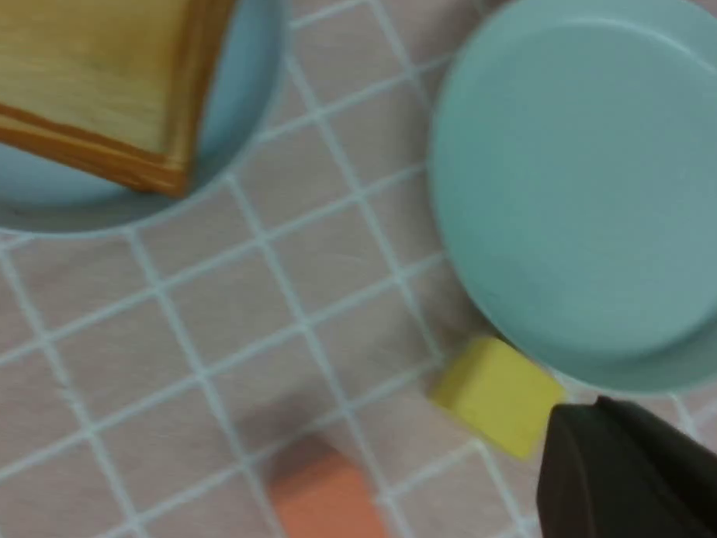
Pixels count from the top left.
Query: Which one is closer up, the surface at 213,71 or the surface at 347,40?
1) the surface at 213,71
2) the surface at 347,40
Result: 1)
Query: Which one is closer up, the surface at 25,233 or the surface at 680,168?
1) the surface at 680,168
2) the surface at 25,233
Result: 2)
Query: Which one is closer up, the surface at 198,426 or the surface at 333,67?
1) the surface at 333,67
2) the surface at 198,426
Result: 2)
Query: I need the actual distance from the surface at 25,233 to the surface at 418,272, not the on-screen one.
1) 10.5 centimetres
2) 17.1 centimetres
Result: 2)
Query: Could you estimate how far the surface at 418,272 is from the camera?
1) 58.1 centimetres
2) 33.2 centimetres
3) 18.9 centimetres
4) 10.8 centimetres
Result: 2)
Query: Not the pixel distance, the real one: how far is the surface at 198,426 from the surface at 333,67?
1) 18.1 centimetres
2) 35.7 centimetres
3) 70.5 centimetres
Result: 1)
